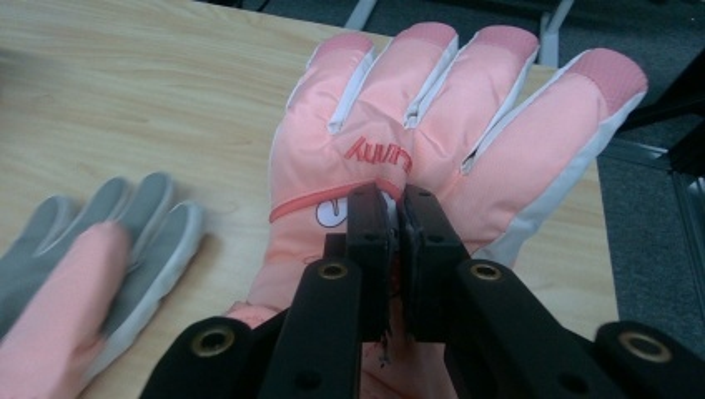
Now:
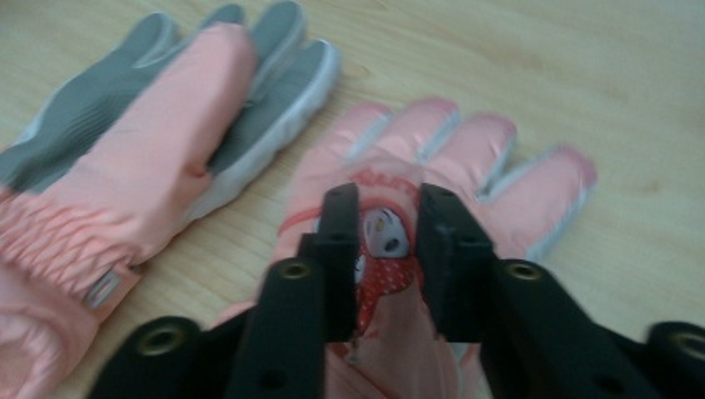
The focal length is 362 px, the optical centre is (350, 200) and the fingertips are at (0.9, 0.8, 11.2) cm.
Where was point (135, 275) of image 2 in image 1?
out of view
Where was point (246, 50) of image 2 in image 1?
[120, 237]
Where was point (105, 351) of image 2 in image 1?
out of view
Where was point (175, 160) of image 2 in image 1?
[65, 348]
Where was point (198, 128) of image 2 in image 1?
[82, 318]
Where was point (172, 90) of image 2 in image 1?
[59, 289]
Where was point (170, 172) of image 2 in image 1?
[62, 358]
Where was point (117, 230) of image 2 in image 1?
out of view
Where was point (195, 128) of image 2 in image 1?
[78, 319]
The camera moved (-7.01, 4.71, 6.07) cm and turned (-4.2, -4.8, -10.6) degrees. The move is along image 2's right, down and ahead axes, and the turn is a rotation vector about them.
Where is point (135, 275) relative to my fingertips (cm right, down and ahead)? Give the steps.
Same point in image 1: out of view, so can't triangulate
Depth by eye ≈ 13.7 cm
Right of the camera = (x − centre x) × depth / focal length = (135 − 350) × 13.7 / 362 = -8.1 cm
Down from the camera = (y − centre y) × depth / focal length = (275 − 200) × 13.7 / 362 = 2.8 cm
From the fingertips = (right, down, depth) − fingertips = (-8.1, 2.8, 13.7) − (0.9, 0.8, 11.2) = (-9.0, 2.0, 2.5) cm
Is that point where the fingertips would close? no
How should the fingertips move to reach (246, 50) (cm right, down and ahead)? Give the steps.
Same point in image 1: (120, 237)
Lens distortion: small
With the camera's turn undone = (120, 237) rotated by (4.2, 4.8, 10.6) degrees = (160, 171)
Parallax in y = 171 − 50 = 121 px
Pixels from centre = 171 − 200 = -29 px
Depth = (focal length × move down − pixels from centre × move ahead) / parallax = (362 × 4.71 − (-29) × 6.07) / 121 = (1705.02 − (-176.03)) / 121 = 1881.05 / 121 = 15.5 cm
Right of the camera = (x − centre x) × depth / focal length = (246 − 350) × 15.5 / 362 = -4.5 cm
Down from the camera = (y − centre y) × depth / focal length = (50 − 200) × 15.5 / 362 = -6.4 cm
From the fingertips = (right, down, depth) − fingertips = (-4.5, -6.4, 15.5) − (0.9, 0.8, 11.2) = (-5.4, -7.2, 4.3) cm
Is that point where the fingertips would close? no
